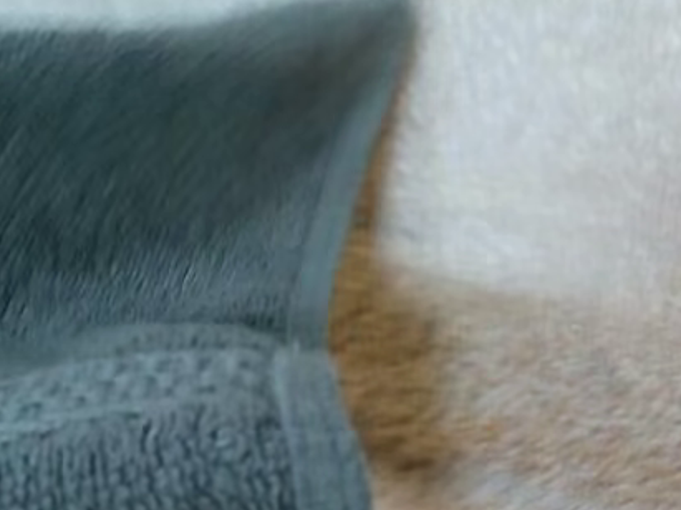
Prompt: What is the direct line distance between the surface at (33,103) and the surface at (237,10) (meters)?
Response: About 0.066 meters.

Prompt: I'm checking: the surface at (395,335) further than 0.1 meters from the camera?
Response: Yes.

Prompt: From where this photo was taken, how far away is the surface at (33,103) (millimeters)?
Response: About 284 millimeters.

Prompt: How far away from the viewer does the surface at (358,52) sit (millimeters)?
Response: About 286 millimeters.

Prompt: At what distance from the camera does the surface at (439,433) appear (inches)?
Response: About 11.4 inches.

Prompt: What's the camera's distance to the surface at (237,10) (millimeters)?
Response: About 302 millimeters.

